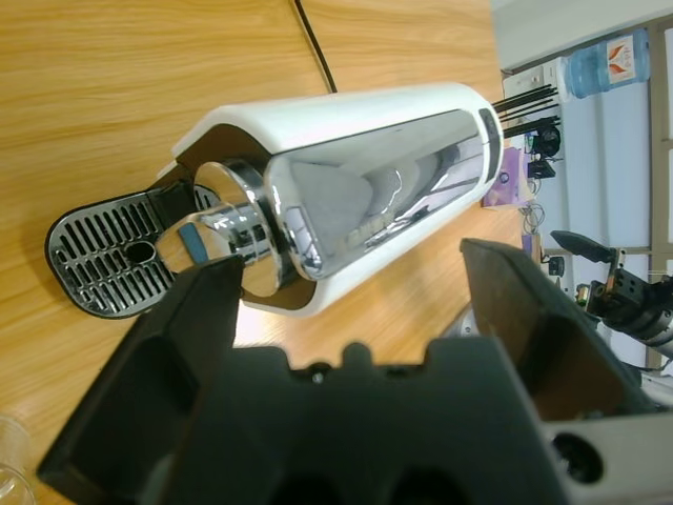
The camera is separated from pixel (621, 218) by 1.68 metres.
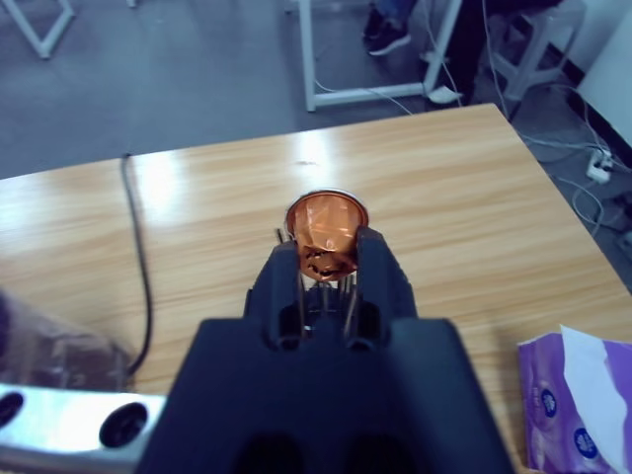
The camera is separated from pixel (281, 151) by 0.50 metres.
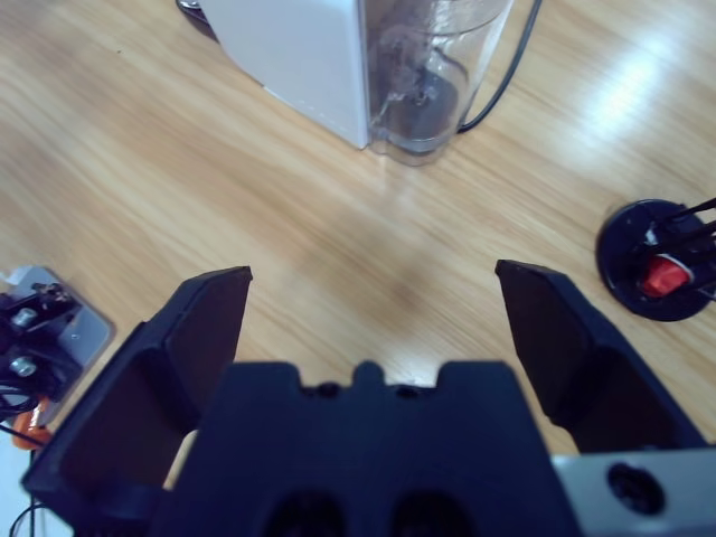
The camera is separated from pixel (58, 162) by 0.34 metres.
